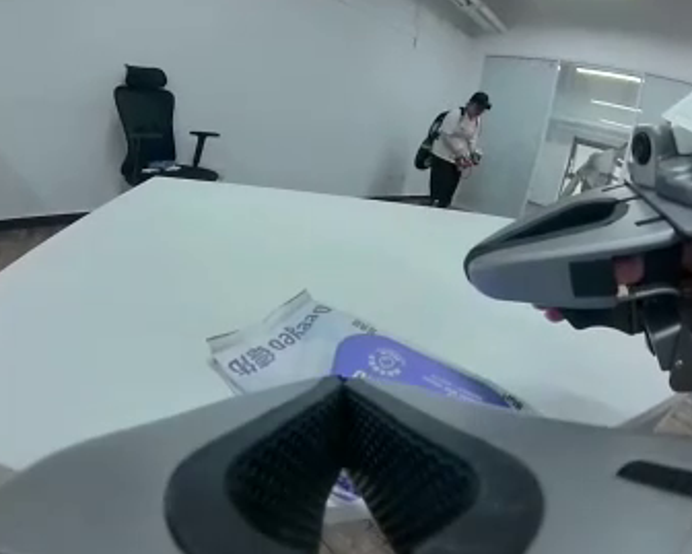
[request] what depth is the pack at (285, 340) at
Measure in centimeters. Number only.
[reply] 21.6
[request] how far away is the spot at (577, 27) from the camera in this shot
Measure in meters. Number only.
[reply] 2.772
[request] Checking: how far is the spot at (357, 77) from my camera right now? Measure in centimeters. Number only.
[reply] 285.0
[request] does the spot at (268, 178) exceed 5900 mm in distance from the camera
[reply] no
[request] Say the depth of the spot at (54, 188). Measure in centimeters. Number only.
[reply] 166.3
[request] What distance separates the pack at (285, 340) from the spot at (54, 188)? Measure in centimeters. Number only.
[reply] 258.3
